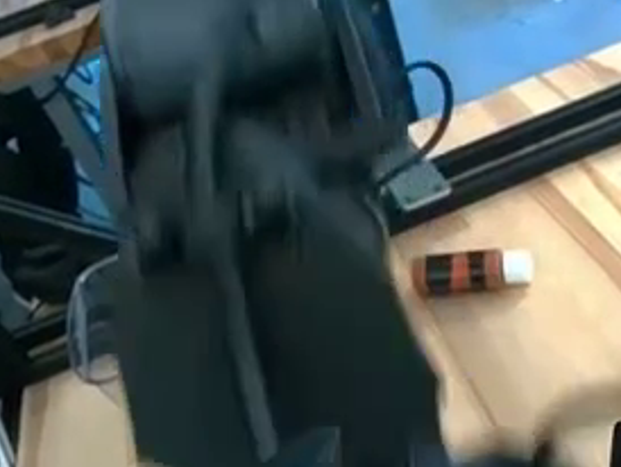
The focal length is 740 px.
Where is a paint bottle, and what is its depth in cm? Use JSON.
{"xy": [463, 273], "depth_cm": 62.8}
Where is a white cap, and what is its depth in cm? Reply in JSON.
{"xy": [513, 257], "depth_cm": 63.0}
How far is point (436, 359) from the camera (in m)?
0.59
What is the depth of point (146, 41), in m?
0.20
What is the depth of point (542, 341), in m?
0.58
